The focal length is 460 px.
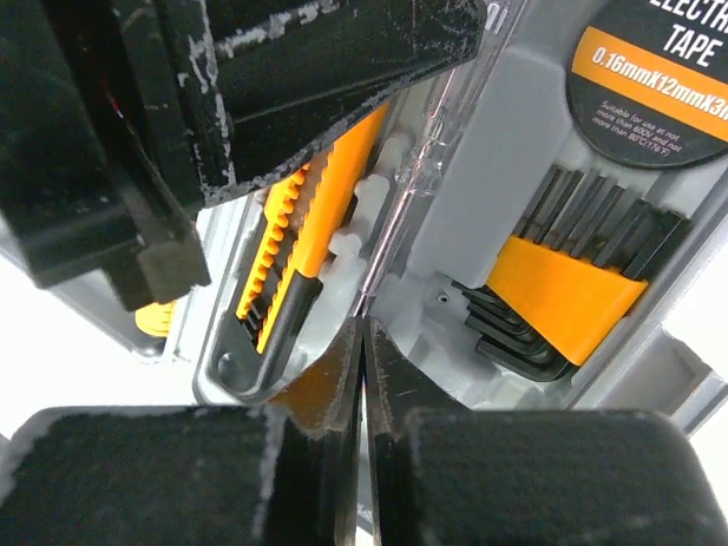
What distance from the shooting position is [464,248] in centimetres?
14.5

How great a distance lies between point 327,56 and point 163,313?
0.151m

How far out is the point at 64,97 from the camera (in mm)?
44

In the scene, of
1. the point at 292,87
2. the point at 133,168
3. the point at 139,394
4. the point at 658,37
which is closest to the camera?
the point at 133,168

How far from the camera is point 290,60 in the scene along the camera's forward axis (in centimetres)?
8.3

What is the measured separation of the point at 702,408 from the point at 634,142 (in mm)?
69

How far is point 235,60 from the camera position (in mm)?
74

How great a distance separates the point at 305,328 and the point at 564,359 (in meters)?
0.088

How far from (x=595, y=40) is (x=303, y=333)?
5.01 inches

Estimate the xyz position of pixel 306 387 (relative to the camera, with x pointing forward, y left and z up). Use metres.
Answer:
(0.089, 0.011, -0.022)

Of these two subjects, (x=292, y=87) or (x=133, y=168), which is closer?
(x=133, y=168)

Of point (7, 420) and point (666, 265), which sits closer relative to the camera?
point (666, 265)

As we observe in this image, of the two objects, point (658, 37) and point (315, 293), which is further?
point (315, 293)

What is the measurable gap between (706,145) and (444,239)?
72 mm

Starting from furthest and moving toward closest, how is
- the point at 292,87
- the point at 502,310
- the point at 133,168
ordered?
the point at 502,310
the point at 292,87
the point at 133,168

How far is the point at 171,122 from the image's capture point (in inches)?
2.45

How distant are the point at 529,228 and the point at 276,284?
3.46 inches

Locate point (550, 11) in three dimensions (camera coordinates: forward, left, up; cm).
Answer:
(12.7, -5.2, 7.3)

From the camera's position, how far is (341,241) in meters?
0.158

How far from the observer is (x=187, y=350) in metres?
0.202

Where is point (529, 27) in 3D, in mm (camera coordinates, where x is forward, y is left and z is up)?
(128, -46, 69)

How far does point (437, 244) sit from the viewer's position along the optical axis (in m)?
0.148

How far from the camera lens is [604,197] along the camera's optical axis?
12.9cm
